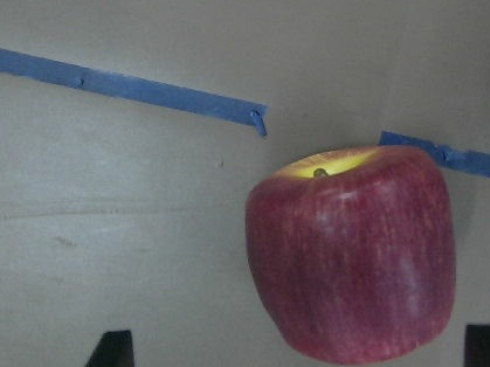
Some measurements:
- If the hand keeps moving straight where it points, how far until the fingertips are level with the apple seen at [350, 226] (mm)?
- Approx. 11mm.
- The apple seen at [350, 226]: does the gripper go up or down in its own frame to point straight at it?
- Up.
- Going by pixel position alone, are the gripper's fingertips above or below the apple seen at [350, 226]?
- Below.
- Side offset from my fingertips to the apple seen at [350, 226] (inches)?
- 0.7in right.
